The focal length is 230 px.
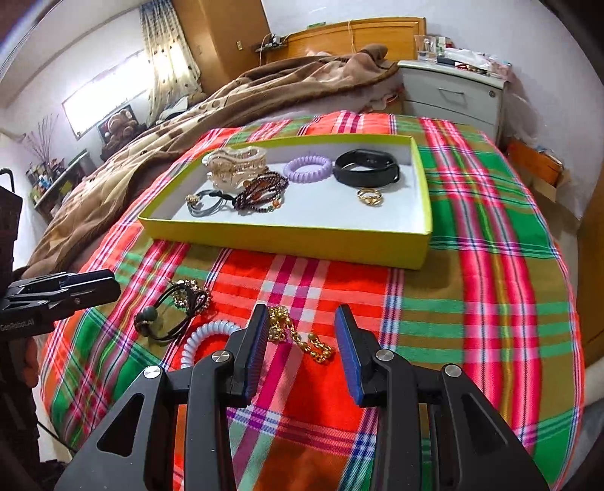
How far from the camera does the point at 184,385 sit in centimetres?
6.5

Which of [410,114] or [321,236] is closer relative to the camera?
[321,236]

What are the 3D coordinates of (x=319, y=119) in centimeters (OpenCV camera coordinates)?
(3.3, -23.8, 36.2)

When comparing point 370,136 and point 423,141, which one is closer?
point 370,136

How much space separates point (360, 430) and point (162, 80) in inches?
111.96

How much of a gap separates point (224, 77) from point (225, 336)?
2.19m

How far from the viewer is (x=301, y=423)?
9.8 cm

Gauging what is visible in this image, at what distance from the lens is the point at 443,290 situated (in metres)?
0.13

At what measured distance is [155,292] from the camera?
0.592 feet

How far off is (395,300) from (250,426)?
0.11 meters

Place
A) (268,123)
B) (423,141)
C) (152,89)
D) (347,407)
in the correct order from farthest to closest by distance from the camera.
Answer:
(152,89)
(268,123)
(423,141)
(347,407)

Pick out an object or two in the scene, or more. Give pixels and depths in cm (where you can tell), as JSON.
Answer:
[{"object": "gold chain", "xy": [304, 345]}, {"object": "pale blue coil tie", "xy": [204, 340]}, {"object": "bead", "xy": [170, 314], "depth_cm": 16.2}, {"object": "yellow-green tray", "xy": [287, 238], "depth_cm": 15.3}, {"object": "black band", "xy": [366, 172]}, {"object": "gold ring", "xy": [370, 196]}]

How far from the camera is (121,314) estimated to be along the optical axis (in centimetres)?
17.1

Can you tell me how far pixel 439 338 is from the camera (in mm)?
110

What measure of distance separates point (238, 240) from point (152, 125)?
8.163ft

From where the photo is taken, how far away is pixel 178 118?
3.311 ft

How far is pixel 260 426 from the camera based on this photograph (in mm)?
99

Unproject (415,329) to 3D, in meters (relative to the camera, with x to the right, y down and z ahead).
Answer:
(0.066, 0.044, 0.118)
